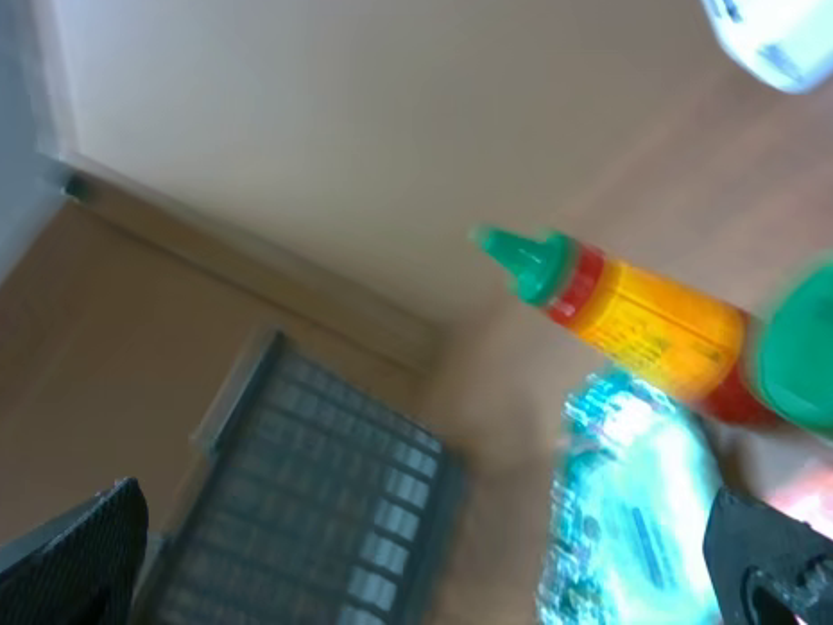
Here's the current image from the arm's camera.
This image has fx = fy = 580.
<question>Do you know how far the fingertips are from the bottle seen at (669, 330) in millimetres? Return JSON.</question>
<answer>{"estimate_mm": 226}</answer>
